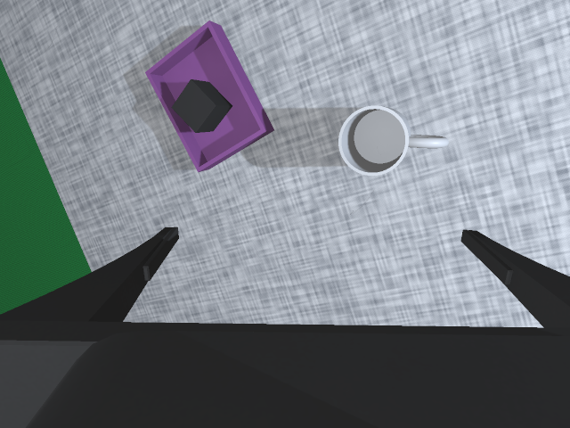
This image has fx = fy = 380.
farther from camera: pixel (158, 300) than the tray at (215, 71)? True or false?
True

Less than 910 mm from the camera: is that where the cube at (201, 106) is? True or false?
True

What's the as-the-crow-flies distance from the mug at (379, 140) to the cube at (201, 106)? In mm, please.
Somewhere around 212 mm.

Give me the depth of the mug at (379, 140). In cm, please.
Approximately 43.4 cm.

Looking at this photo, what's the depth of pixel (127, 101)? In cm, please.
Somewhere near 53.8 cm.

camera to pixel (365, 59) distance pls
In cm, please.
The camera is 42.2 cm from pixel (365, 59).

